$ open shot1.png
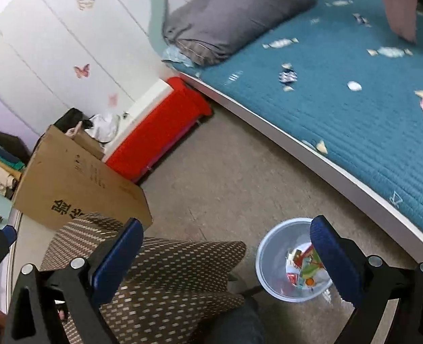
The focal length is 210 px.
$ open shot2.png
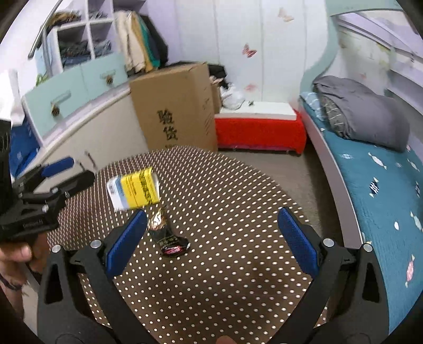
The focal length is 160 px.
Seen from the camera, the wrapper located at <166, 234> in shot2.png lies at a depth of 21 cm.
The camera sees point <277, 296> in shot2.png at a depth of 14 cm.
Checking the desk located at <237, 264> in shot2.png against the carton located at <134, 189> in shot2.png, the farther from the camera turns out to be the carton.
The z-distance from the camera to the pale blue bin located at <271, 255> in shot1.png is 64 cm.
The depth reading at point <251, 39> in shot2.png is 108 cm.
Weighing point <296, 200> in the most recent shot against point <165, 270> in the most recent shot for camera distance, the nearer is point <165, 270> in the most recent shot.
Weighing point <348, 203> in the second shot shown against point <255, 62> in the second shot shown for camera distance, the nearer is point <348, 203> in the second shot shown.
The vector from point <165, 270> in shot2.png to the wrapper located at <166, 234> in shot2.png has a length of 5 cm.
